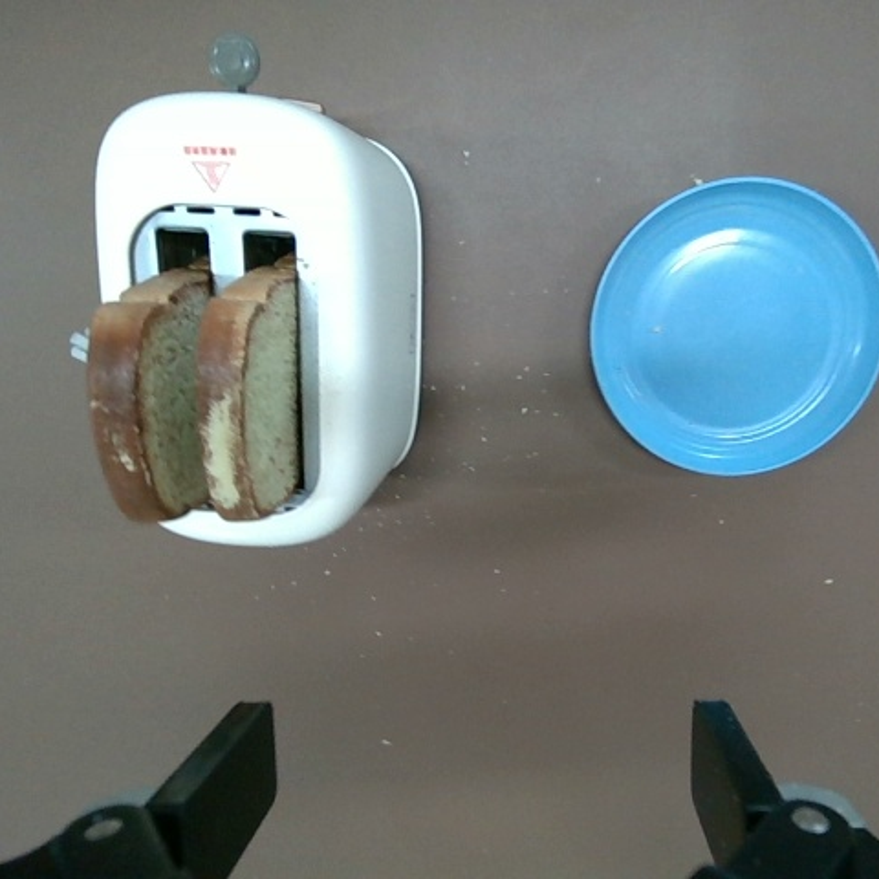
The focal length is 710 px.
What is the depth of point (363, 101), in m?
0.46
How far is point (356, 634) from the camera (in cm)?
56.2
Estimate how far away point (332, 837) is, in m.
0.61
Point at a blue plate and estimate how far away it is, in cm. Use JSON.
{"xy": [740, 330], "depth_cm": 48.9}
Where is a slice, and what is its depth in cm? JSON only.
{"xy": [143, 337], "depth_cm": 28.0}
